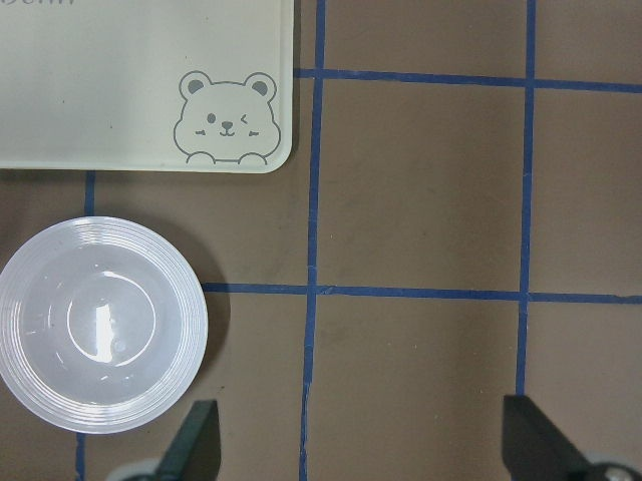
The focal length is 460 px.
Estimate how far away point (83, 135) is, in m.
0.50
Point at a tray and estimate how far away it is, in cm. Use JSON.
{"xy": [114, 84], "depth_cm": 50.3}
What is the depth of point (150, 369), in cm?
49.8
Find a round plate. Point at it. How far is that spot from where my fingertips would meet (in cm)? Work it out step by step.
Where the fingertips would meet: at (358, 411), depth ≈ 16.0 cm
Round plate: at (103, 313), depth ≈ 50.2 cm
Forward = object depth - fingertip depth = 50.2 - 16.0 = 34.2 cm
Right of the fingertips ≈ -25.3 cm
Down from the fingertips ≈ 2.2 cm
Distance = sqrt(forward^2 + right^2 + down^2) = sqrt(34.2^2 + (-25.3)^2 + 2.2^2) = 42.6 cm
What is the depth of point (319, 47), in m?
0.51
